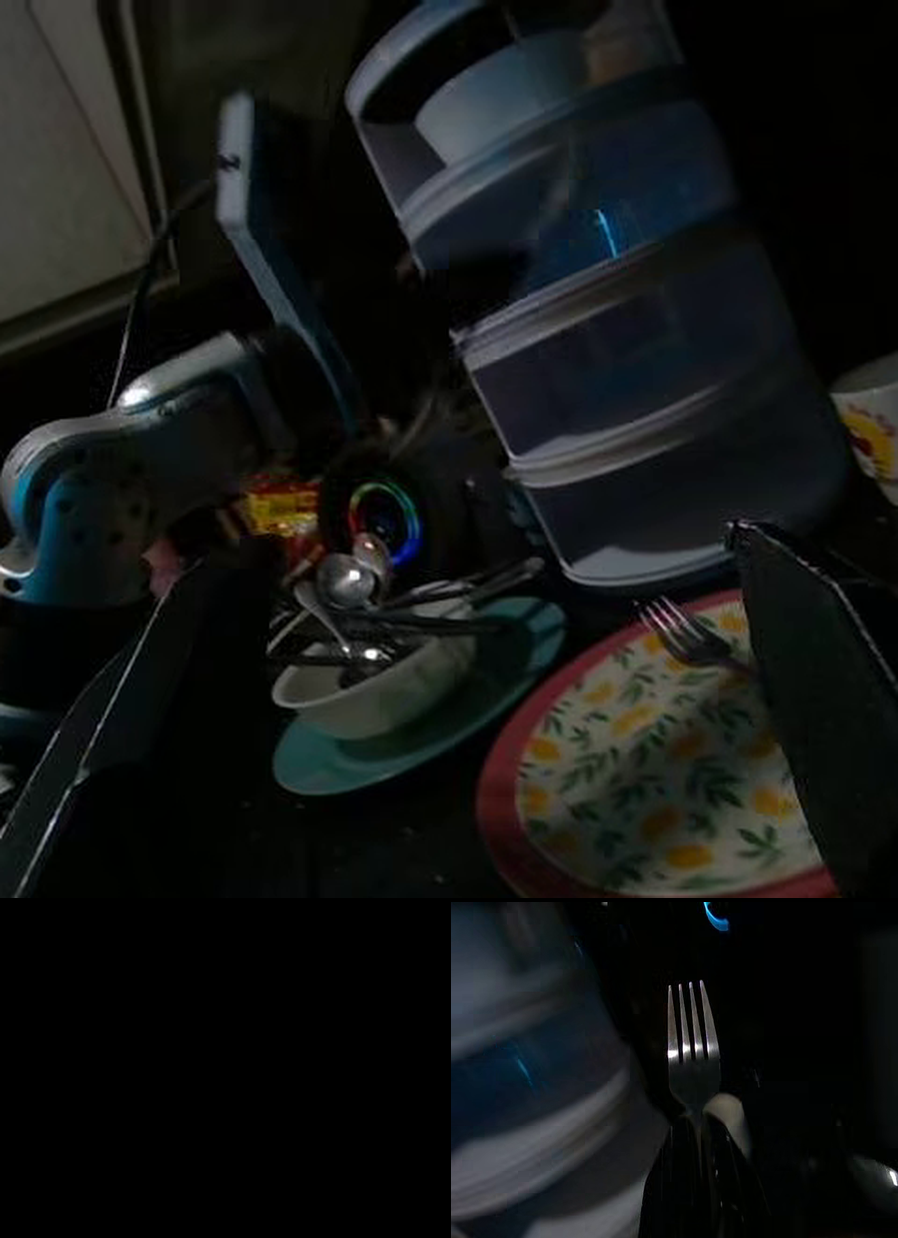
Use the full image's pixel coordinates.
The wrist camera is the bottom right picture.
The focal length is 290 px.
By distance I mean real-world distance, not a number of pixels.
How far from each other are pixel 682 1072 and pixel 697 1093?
0.037ft

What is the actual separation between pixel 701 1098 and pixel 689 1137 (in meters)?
0.025

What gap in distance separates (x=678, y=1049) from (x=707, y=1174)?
5.9 cm

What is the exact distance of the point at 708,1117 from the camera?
0.099 meters

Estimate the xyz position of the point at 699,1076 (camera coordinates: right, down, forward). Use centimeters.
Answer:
(0.9, 0.3, 11.5)

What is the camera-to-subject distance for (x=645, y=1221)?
0.228ft

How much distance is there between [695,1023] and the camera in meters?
0.126

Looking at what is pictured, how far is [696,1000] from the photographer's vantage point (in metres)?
0.130

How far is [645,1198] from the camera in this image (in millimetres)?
76

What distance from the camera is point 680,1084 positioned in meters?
0.114

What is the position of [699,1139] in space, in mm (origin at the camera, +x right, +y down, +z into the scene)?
(8, 22, 91)

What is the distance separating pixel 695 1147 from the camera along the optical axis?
8.5cm

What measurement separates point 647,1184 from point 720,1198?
21mm

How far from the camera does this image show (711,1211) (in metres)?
0.069
